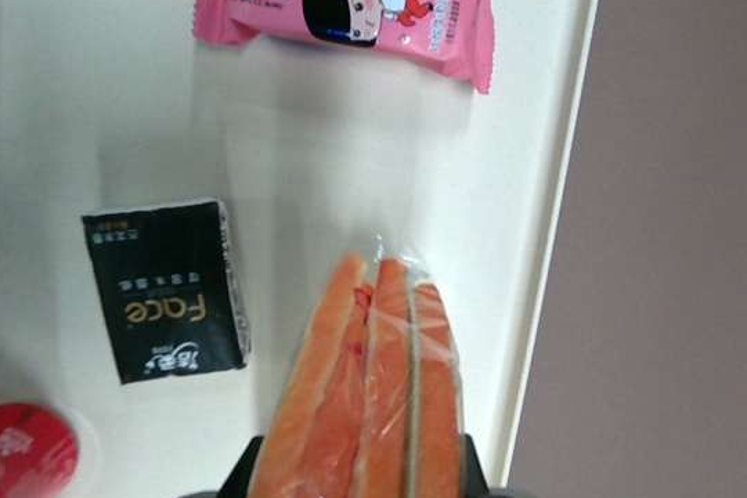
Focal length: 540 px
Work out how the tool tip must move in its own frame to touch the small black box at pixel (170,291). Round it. Left: 0.08 m / up: 0.04 m / forward: 0.07 m
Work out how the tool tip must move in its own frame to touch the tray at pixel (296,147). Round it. Left: 0.04 m / up: 0.10 m / forward: 0.10 m
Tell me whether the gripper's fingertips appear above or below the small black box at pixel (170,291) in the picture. Below
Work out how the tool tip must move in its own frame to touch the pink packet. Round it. Left: 0.01 m / up: 0.15 m / forward: 0.06 m
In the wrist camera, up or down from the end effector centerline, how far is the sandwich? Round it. Up: 0.02 m
